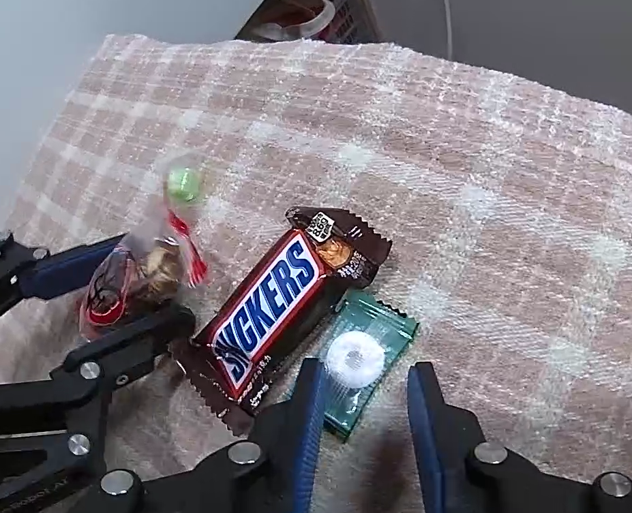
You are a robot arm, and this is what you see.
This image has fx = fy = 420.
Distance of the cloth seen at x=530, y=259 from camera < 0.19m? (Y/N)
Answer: Y
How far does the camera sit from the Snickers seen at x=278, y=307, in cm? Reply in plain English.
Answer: The Snickers seen at x=278, y=307 appears at a camera distance of 13.0cm.
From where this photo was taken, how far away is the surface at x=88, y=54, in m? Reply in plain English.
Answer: Looking through the camera, the surface at x=88, y=54 is about 0.281m away.
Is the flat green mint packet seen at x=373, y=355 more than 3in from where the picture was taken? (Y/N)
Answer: Y
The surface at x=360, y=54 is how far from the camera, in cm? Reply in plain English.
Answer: Along the camera's viewing axis, the surface at x=360, y=54 is 17.1cm out.
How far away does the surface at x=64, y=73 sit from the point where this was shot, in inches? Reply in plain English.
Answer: From where the picture was taken, the surface at x=64, y=73 is about 10.9in away.
